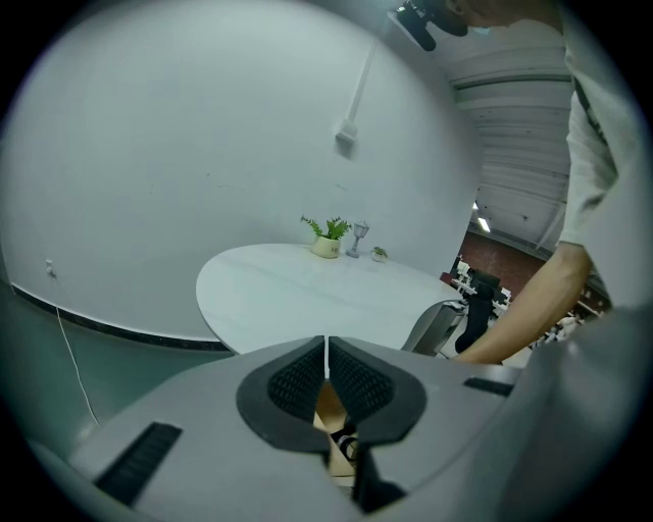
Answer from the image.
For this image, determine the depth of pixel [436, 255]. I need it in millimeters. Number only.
1414
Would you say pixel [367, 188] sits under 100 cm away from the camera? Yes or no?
Yes.
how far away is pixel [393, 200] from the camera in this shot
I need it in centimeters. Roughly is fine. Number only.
90
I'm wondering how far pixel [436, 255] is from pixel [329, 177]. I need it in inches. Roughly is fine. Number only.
54
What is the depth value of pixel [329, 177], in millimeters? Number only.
689
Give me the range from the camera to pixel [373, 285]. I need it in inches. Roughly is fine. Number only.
19
